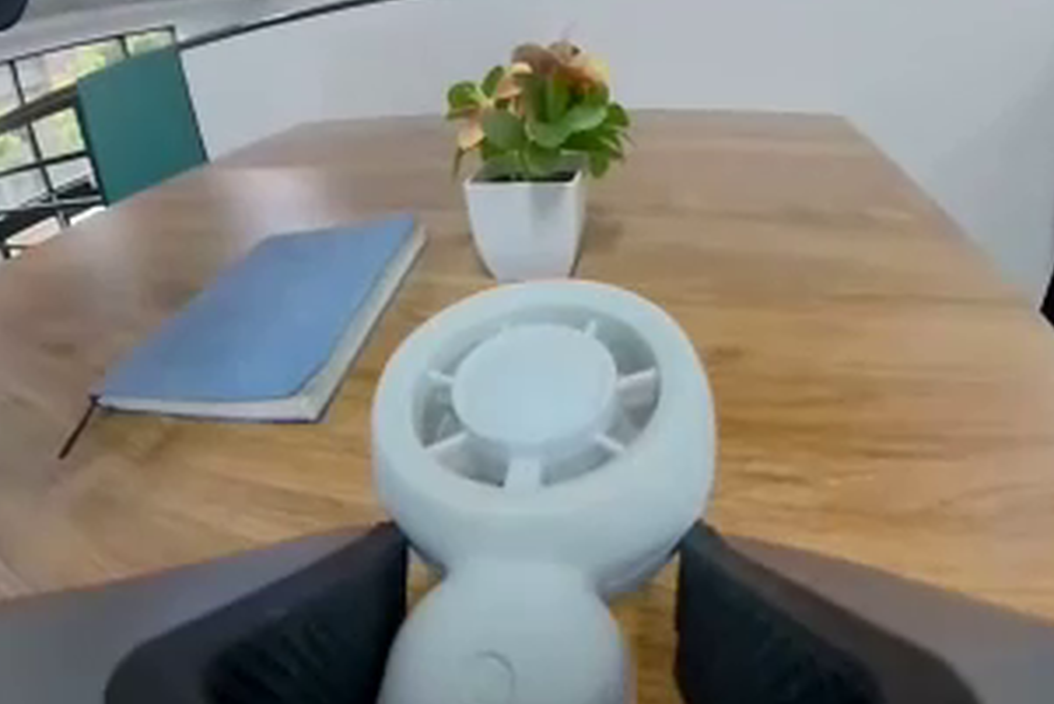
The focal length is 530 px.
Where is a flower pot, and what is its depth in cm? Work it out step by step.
Location: (527, 229)
Endpoints: (470, 232), (582, 225)
Apparent span = sqrt((582 - 470)^2 + (232 - 225)^2) = 112 px
Actual span: about 6.9 cm
Distance from the camera = focal length * actual span / apparent span = 530 * 6.9 / 112 = 32.7 cm
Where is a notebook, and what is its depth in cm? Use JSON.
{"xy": [278, 330], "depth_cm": 27.9}
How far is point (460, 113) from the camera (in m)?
0.31
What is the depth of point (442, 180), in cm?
55.3
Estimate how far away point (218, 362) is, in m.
0.26
